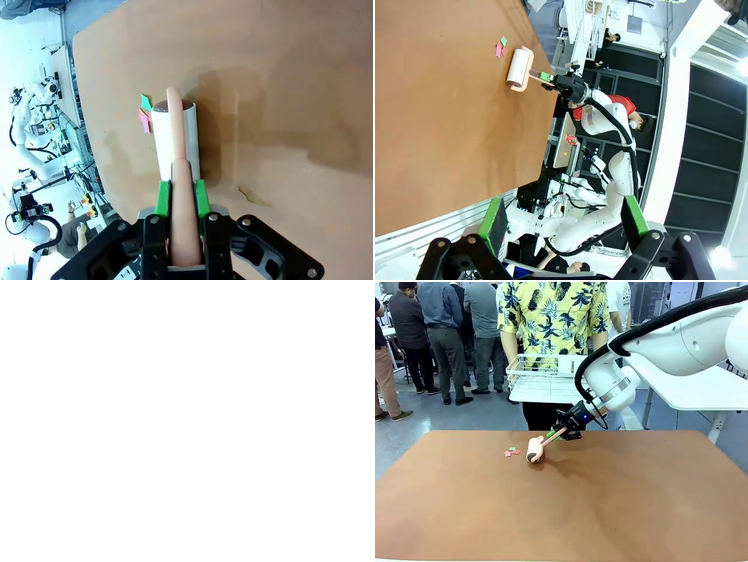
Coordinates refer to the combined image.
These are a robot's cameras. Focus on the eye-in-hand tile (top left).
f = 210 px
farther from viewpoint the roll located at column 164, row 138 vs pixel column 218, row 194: pixel column 218, row 194
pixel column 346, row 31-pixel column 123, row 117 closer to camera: pixel column 346, row 31
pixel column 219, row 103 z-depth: 18.4 centimetres
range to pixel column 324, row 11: 8.8 centimetres
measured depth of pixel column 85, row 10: 254.9 centimetres
